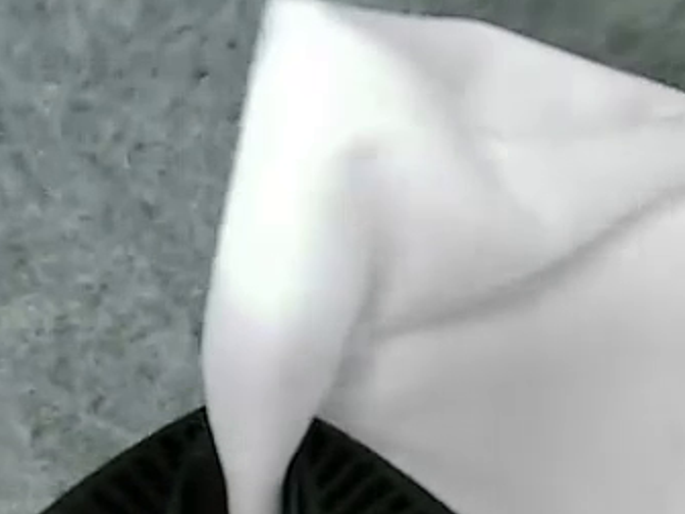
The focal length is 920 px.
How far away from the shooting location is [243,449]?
0.127 meters

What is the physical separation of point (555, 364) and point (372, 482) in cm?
4.2

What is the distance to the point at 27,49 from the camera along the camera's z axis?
125 millimetres

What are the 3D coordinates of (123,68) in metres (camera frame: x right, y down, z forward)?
(-0.030, -0.026, 0.127)

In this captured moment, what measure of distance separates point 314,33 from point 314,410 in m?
0.053

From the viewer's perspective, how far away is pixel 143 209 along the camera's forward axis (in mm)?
133

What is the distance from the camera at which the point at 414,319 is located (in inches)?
5.30

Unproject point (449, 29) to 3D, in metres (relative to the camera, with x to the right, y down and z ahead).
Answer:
(0.014, -0.030, 0.126)

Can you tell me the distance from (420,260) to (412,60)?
2.7 cm

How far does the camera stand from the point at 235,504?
127mm

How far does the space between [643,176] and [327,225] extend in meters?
0.044

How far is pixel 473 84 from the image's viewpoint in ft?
0.416

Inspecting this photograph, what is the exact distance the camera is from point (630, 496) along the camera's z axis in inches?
5.84

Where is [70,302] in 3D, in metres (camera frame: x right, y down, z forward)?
(-0.041, 0.007, 0.137)

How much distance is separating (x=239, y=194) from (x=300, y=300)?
1.7 cm

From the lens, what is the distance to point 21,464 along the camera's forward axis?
14.4 cm

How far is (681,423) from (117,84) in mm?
98

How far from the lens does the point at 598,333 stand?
5.48 inches
